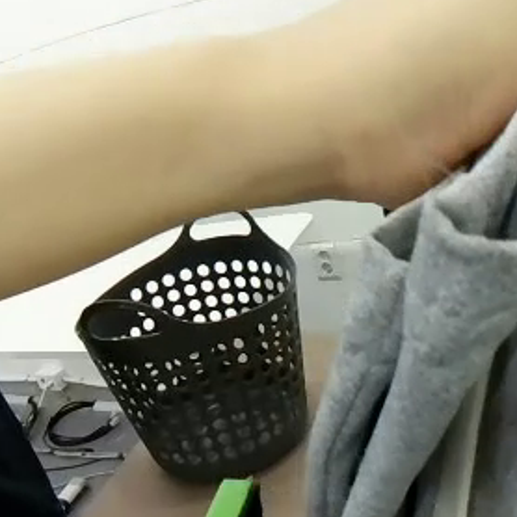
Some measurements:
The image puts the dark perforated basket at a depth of sixty-one centimetres.
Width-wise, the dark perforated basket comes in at twenty-one centimetres.
